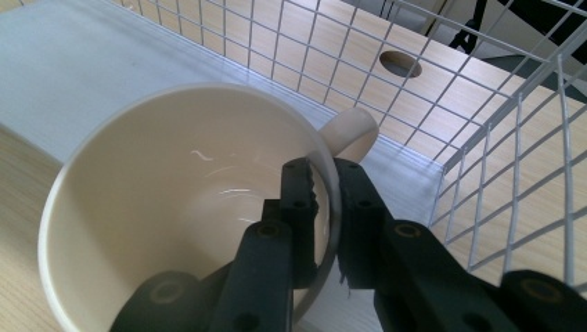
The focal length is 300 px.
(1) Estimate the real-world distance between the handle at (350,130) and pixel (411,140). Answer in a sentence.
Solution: The straight-line distance between the handle at (350,130) and pixel (411,140) is 15.9 cm.
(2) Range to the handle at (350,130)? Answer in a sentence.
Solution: From where the picture was taken, the handle at (350,130) is about 13.2 cm away.
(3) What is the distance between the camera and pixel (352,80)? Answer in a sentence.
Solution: Pixel (352,80) has a depth from the camera of 30.6 cm.
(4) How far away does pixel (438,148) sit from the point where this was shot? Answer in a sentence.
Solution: Seen from the camera, pixel (438,148) lies at a depth of 26.9 cm.
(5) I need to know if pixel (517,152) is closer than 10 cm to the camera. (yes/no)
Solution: no
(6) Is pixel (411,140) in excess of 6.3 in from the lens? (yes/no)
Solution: yes
